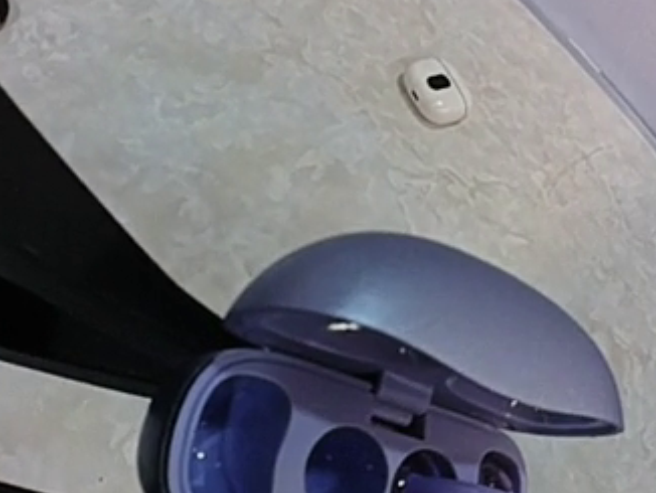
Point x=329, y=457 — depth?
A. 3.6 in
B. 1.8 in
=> A
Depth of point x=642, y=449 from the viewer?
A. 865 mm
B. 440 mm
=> B
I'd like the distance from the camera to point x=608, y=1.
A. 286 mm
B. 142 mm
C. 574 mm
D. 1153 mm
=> C
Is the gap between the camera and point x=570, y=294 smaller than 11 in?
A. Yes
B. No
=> B
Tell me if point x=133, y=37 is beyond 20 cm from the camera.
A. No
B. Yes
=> B
